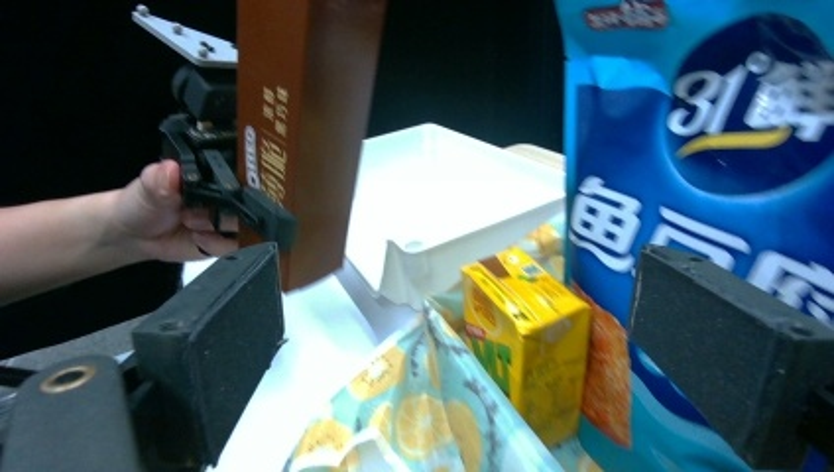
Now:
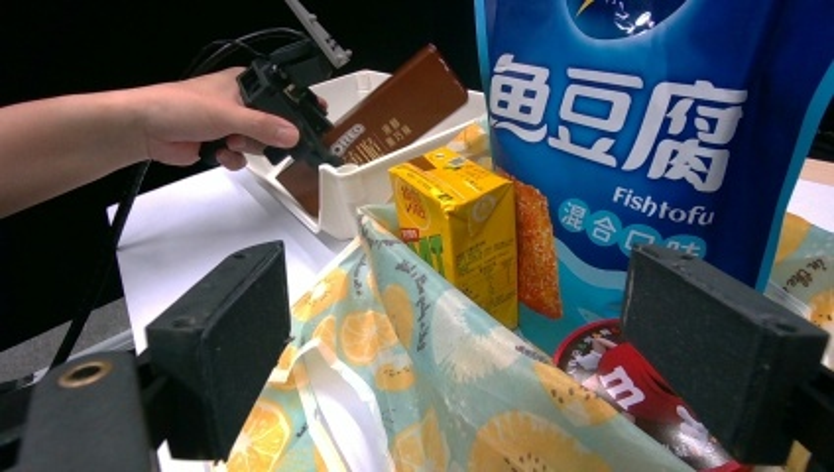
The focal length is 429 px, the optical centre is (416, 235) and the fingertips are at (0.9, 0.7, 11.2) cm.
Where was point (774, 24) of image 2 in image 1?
out of view
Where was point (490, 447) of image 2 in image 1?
out of view
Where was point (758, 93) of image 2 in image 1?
out of view
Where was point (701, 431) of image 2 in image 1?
out of view
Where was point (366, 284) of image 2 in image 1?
[423, 364]
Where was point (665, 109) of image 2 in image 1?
[770, 278]
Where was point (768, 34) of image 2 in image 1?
out of view
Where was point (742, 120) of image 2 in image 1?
out of view
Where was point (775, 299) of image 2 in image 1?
out of view
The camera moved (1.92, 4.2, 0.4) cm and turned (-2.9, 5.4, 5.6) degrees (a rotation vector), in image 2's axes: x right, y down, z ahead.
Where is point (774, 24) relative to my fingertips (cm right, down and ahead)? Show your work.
Match in image 1: out of view, so can't triangulate
Depth by eye ≈ 12.1 cm
Right of the camera = (x - centre x) × depth / focal length = (774 - 416) × 12.1 / 429 = 10.1 cm
Down from the camera = (y - centre y) × depth / focal length = (24 - 235) × 12.1 / 429 = -6.0 cm
Offset = (right, down, depth) - fingertips = (10.1, -6.0, 12.1) - (0.9, 0.7, 11.2) = (9.2, -6.7, 0.9) cm
Between the fingers? no
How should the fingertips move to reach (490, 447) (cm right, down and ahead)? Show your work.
Match in image 1: out of view, so can't triangulate
Depth by eye ≈ 13.3 cm
Right of the camera = (x - centre x) × depth / focal length = (490 - 416) × 13.3 / 429 = 2.3 cm
Down from the camera = (y - centre y) × depth / focal length = (447 - 235) × 13.3 / 429 = 6.6 cm
Offset = (right, down, depth) - fingertips = (2.3, 6.6, 13.3) - (0.9, 0.7, 11.2) = (1.4, 5.9, 2.1) cm
Between the fingers? no
